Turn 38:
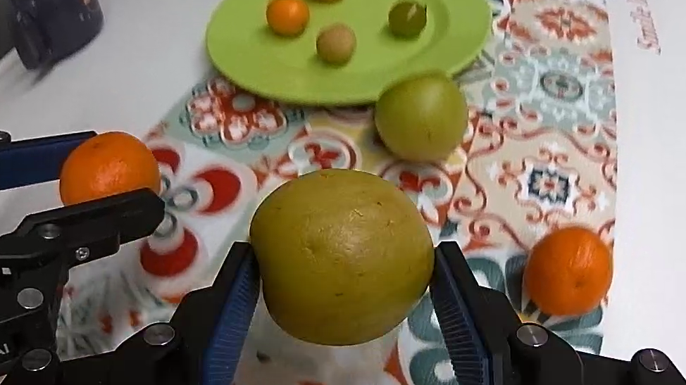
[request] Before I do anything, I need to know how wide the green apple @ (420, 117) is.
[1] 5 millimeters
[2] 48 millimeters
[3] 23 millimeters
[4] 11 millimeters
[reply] [2]
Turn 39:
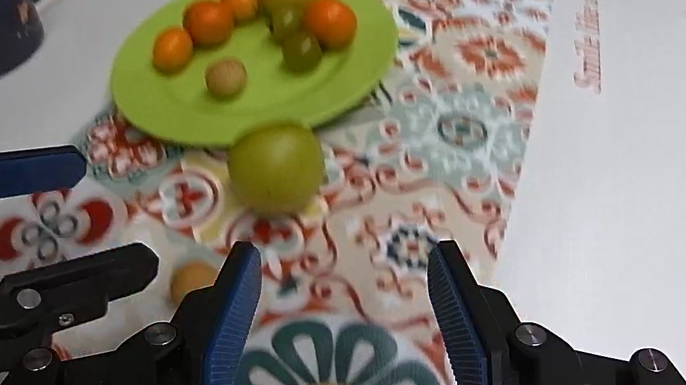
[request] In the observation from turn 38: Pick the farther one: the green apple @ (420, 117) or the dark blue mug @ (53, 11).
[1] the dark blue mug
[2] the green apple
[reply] [1]
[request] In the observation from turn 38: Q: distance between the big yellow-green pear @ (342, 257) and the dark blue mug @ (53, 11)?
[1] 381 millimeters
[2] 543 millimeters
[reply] [1]
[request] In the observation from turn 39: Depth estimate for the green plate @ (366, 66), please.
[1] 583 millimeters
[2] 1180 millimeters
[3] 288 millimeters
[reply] [3]
